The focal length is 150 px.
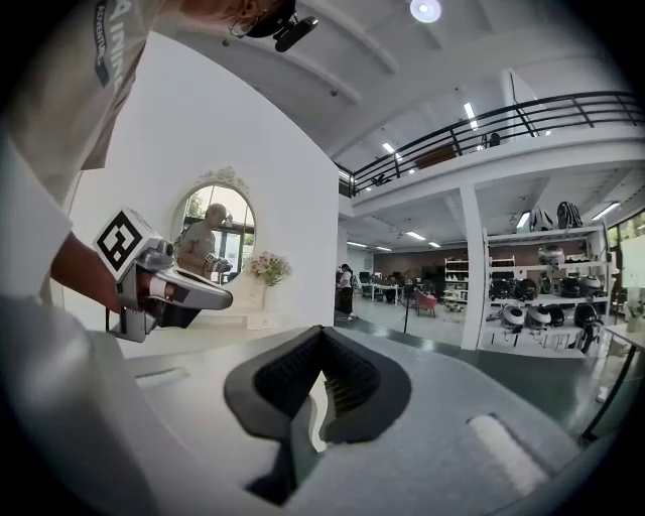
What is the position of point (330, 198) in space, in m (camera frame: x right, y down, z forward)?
(0.052, -0.468, 1.211)

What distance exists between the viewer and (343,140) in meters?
3.85

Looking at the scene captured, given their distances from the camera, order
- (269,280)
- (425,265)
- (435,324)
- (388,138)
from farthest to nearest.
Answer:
(425,265) > (388,138) > (435,324) > (269,280)

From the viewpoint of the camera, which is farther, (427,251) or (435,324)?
(427,251)

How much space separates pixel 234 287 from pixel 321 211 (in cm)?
80.3

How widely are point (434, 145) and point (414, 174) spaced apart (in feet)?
3.17

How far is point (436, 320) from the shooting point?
3152mm

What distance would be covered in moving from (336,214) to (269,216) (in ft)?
1.89

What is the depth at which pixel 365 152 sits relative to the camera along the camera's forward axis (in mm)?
4454

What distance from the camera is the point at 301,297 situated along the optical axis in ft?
3.27

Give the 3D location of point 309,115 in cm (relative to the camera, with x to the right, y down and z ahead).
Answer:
(-36.1, -366.0, 317.3)

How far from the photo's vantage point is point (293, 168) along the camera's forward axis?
990mm

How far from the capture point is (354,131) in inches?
139.44

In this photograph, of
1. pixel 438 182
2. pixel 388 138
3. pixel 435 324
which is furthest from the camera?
pixel 388 138

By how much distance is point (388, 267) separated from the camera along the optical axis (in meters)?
5.37

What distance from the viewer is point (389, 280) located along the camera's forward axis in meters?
5.01

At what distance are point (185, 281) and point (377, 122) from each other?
4.83 meters

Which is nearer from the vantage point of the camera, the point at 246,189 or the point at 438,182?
the point at 246,189

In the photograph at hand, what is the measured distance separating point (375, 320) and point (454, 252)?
12.788ft

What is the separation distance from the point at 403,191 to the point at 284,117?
7.521 feet

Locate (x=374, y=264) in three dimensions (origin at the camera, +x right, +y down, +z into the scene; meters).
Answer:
(1.956, 0.374, 5.717)

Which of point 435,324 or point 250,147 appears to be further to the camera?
point 435,324

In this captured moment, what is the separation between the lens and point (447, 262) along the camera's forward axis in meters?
4.52
